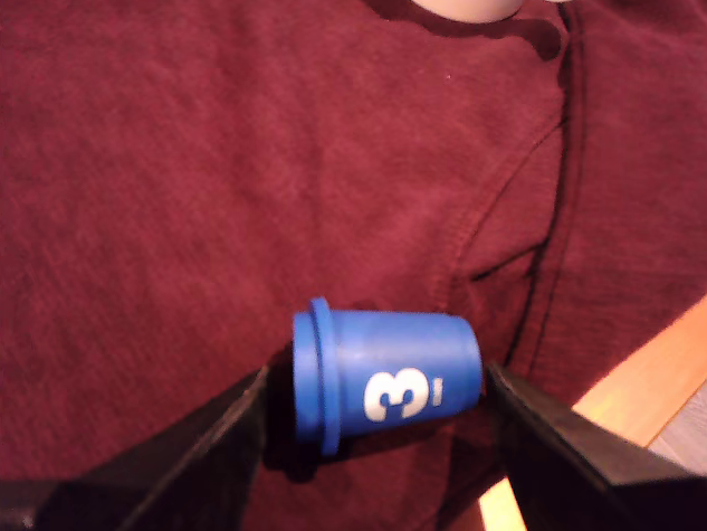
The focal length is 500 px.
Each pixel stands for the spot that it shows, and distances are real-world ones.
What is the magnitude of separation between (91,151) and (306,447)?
0.117 m

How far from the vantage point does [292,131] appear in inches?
7.17

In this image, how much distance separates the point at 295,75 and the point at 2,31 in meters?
0.108

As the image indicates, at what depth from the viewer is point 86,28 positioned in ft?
0.634

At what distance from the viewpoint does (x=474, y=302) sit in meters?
0.157

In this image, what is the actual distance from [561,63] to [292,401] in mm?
187

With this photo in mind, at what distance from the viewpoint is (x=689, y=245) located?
0.165m

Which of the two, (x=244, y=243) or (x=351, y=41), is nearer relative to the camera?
(x=244, y=243)

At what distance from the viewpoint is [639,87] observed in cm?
20.1

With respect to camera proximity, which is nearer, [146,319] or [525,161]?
[146,319]

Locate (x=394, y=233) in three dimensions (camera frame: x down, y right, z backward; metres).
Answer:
(-0.011, 0.014, -0.166)

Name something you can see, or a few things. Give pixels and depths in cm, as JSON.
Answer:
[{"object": "table", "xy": [197, 197], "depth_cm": 16.3}, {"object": "blue coffee capsule", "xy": [381, 382], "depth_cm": 11.1}]

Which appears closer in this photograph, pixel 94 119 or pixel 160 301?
pixel 160 301

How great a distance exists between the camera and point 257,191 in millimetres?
167

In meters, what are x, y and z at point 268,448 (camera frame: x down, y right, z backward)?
(0.046, -0.021, -0.128)

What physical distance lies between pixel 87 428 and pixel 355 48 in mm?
171

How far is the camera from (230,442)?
10.1 cm

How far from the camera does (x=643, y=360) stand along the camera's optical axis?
0.164m
